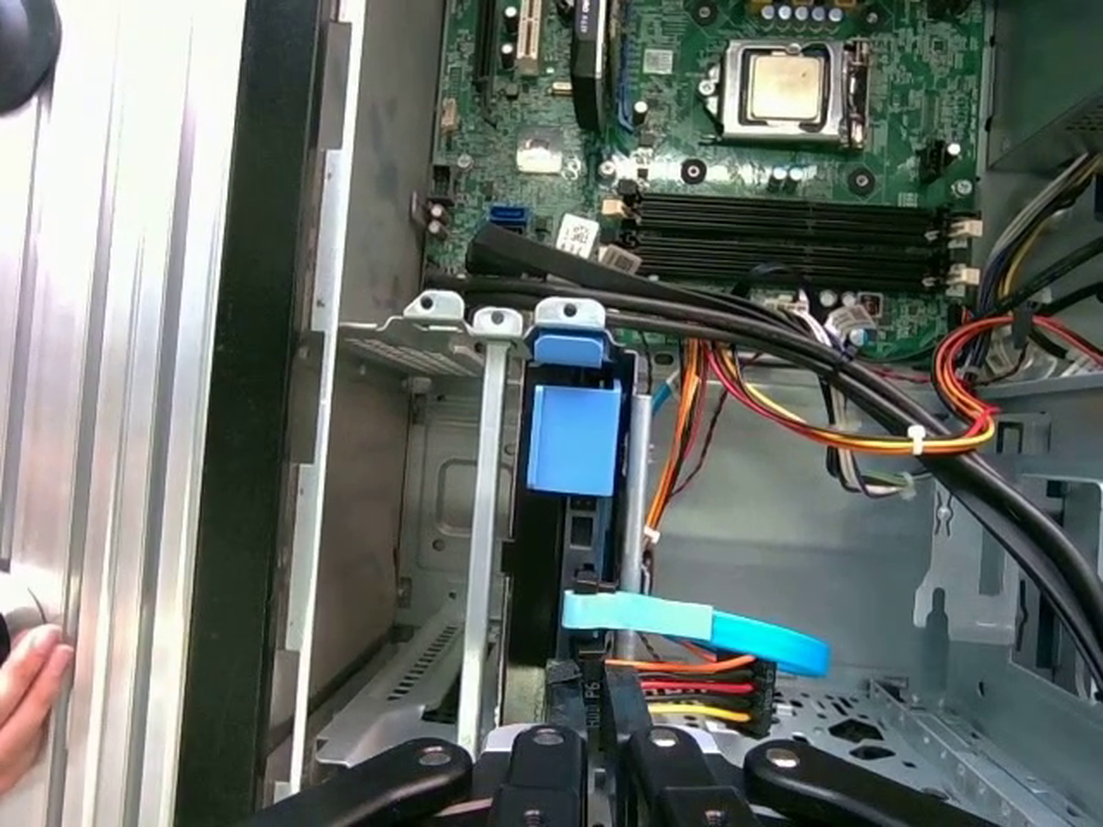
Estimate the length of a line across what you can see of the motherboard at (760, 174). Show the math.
True size ≈ 24.8 cm
Edge pixels: (433, 165), (975, 181)
Size in pixels = √((975 - 433)² + (181 - 165)²) = 542 px
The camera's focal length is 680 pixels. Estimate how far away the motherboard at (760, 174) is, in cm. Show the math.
Distance from the camera = focal length · true size / size in pixels = 680 · 24.8 / 542 = 31.1 cm
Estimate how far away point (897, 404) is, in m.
0.235
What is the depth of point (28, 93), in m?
0.342
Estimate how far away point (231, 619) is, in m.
0.157
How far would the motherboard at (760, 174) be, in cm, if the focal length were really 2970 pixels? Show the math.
Distance from the camera = focal length · true size / size in pixels = 2970 · 24.8 / 542 = 135.9 cm
